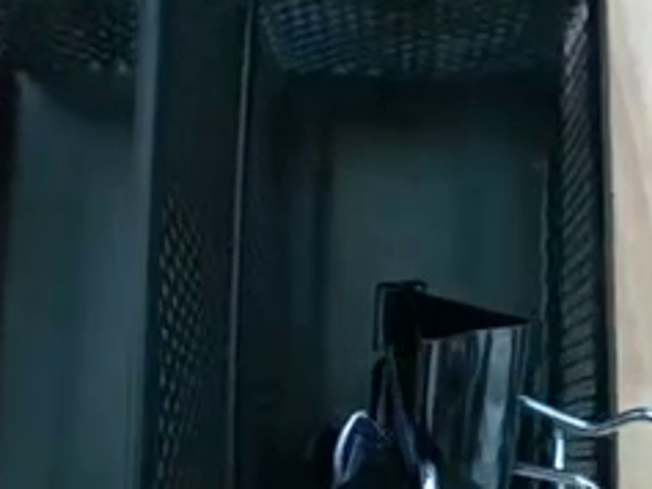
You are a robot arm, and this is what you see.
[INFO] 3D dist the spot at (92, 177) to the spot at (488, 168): 3 in.
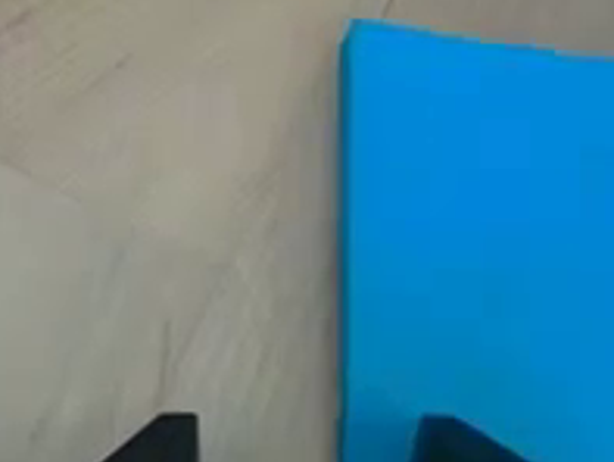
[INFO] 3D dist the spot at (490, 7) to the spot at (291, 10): 1 in.
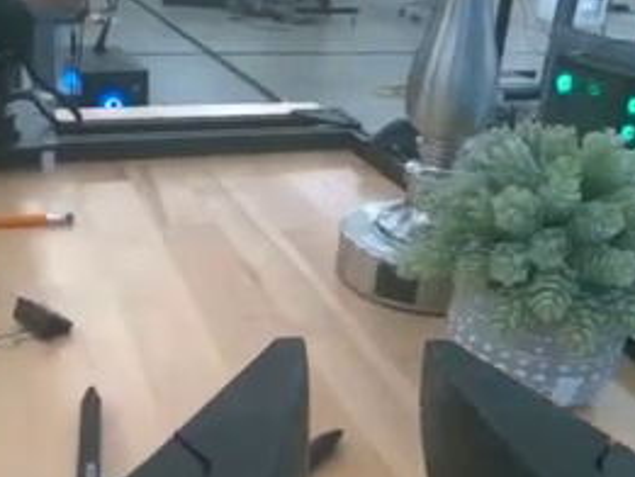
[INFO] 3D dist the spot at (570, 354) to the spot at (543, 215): 3 in.
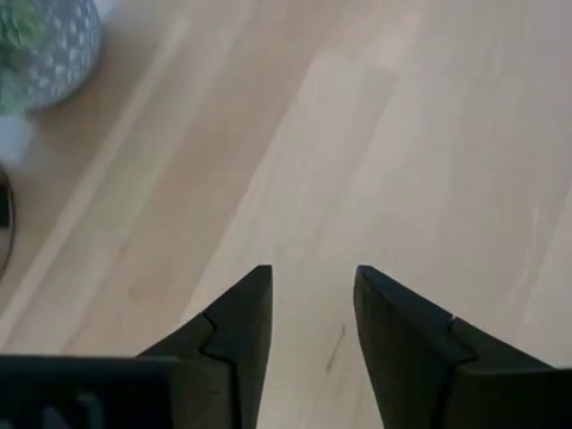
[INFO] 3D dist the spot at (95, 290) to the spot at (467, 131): 8 in.
